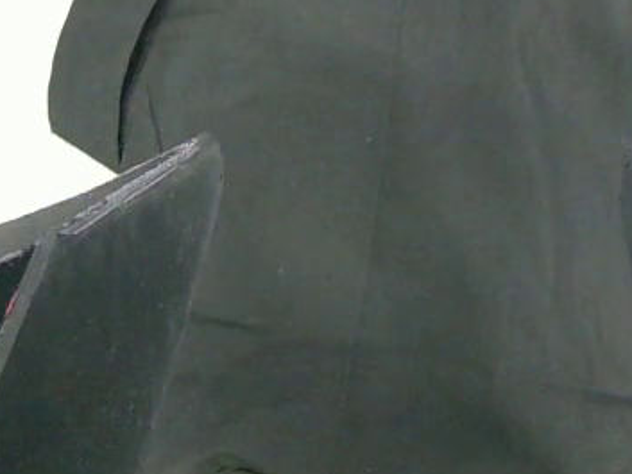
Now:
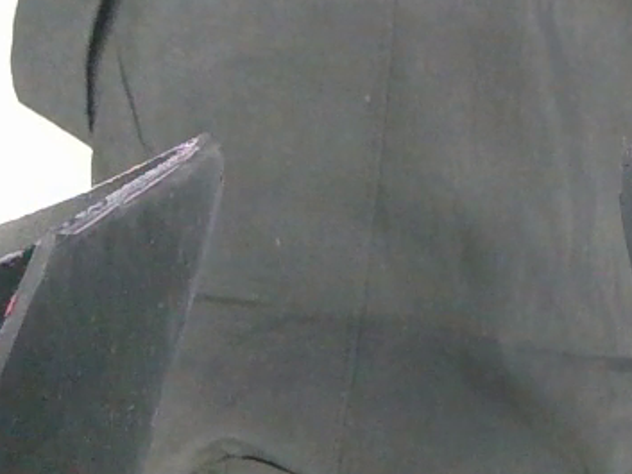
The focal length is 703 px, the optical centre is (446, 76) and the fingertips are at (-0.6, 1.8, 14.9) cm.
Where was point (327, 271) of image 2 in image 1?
[325, 299]
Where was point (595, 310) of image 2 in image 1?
[576, 344]
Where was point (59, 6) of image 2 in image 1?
[97, 45]
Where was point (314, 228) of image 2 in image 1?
[314, 258]
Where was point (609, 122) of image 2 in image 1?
[587, 170]
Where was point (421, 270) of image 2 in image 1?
[413, 301]
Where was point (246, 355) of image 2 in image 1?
[245, 375]
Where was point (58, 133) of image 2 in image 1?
[86, 159]
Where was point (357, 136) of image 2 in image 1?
[357, 174]
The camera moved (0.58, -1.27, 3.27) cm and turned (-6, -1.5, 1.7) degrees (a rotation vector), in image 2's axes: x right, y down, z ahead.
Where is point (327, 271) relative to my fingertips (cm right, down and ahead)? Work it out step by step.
In image 1: (325, 299)
Lens distortion: small
Corrected for the turn = (325, 299) rotated by (6, 1.5, -1.7) degrees = (352, 223)
Parallax in y = 223 - 271 = -48 px
Pixels from centre = 223 - 76 = 147 px
Depth = (focal length * move down - pixels from centre * move ahead) / parallax = (703 * (-1.27) - 147 * 3.27) / (-48) = (-892.81 - 480.69) / (-48) = -1373.5 / (-48) = 28.6 cm
Right of the camera = (x - centre x) * depth / focal length = (327 - 446) * 28.6 / 703 = -4.8 cm
Down from the camera = (y - centre y) * depth / focal length = (271 - 76) * 28.6 / 703 = 7.9 cm
Offset = (right, down, depth) - fingertips = (-4.8, 7.9, 28.6) - (-0.6, 1.8, 14.9) = (-4.2, 6.1, 13.7) cm
Between the fingers? no
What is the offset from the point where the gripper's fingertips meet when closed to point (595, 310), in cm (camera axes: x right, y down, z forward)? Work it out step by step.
In image 1: (576, 344)
Lens distortion: small
Corrected for the turn = (576, 344) rotated by (6, 1.5, -1.7) degrees = (597, 260)
Parallax in y = 260 - 310 = -50 px
Pixels from centre = 260 - 76 = 184 px
Depth = (focal length * move down - pixels from centre * move ahead) / parallax = (703 * (-1.27) - 184 * 3.27) / (-50) = (-892.81 - 601.68) / (-50) = -1494.49 / (-50) = 29.9 cm
Right of the camera = (x - centre x) * depth / focal length = (595 - 446) * 29.9 / 703 = 6.3 cm
Down from the camera = (y - centre y) * depth / focal length = (310 - 76) * 29.9 / 703 = 10.0 cm
Offset = (right, down, depth) - fingertips = (6.3, 10.0, 29.9) - (-0.6, 1.8, 14.9) = (6.9, 8.2, 15.0) cm
Between the fingers? no
